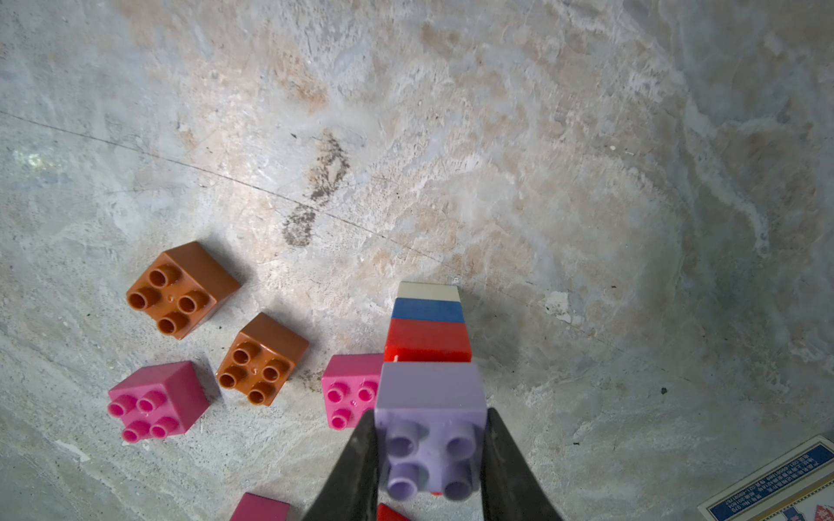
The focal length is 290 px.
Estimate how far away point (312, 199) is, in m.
0.146
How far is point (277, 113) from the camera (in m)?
0.134
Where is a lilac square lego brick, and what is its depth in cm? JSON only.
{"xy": [430, 415], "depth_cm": 8.1}
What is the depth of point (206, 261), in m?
0.149
